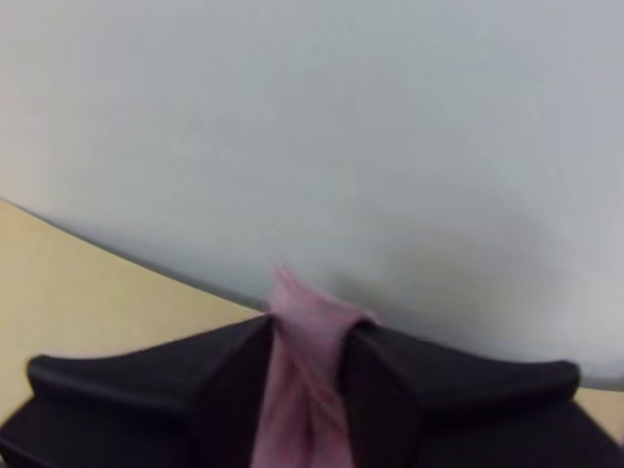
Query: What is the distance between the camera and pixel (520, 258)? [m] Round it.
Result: 0.18
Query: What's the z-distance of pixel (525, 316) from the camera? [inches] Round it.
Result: 8
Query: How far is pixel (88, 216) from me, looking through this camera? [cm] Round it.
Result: 21
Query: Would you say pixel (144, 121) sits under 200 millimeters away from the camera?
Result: Yes
